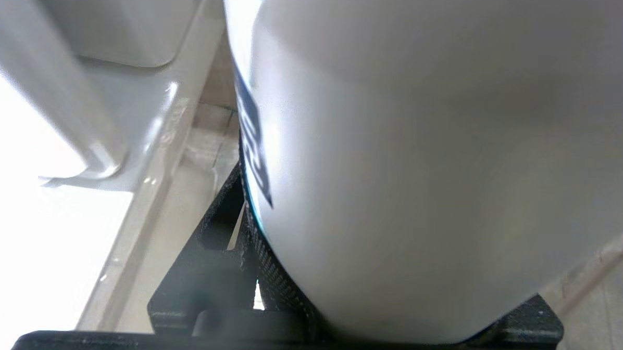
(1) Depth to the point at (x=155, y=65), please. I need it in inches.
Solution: about 9.8 inches
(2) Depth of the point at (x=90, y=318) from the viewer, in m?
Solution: about 0.210 meters
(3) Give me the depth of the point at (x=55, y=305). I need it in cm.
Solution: about 19.8 centimeters
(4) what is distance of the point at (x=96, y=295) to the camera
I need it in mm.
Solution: about 212 millimeters
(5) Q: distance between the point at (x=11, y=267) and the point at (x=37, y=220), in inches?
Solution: about 1.2 inches
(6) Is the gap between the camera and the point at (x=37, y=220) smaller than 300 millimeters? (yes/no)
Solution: yes
